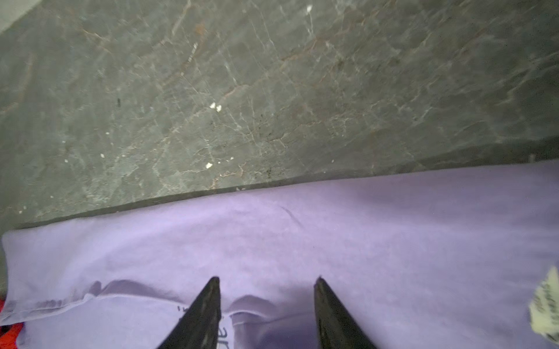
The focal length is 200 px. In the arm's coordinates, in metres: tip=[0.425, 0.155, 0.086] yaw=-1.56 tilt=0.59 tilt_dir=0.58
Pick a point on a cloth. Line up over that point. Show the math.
Cloth: at (431, 250)
Going straight down, the gripper lands at: (295, 240)
Error right in the picture ≈ 0.095 m
Error up in the picture ≈ 0.002 m
Picture right, in the arm's axes = (cos(yaw), sin(yaw)) = (cos(-1.56), sin(-1.56)) = (0.011, -1.000)
Picture up, in the arm's axes = (-sin(yaw), cos(yaw)) = (1.000, 0.011)
Move = error right · picture right + error up · picture up = 0.095 · (0.011, -1.000) + 0.002 · (1.000, 0.011) = (0.003, -0.095) m
Target = tip + move = (0.425, 0.155) + (0.003, -0.095) = (0.428, 0.060) m
Length of the move = √(0.003² + (-0.095)²) = 0.095 m
Already lined up (within 0.02 m)? 0.095 ≥ 0.02, so no
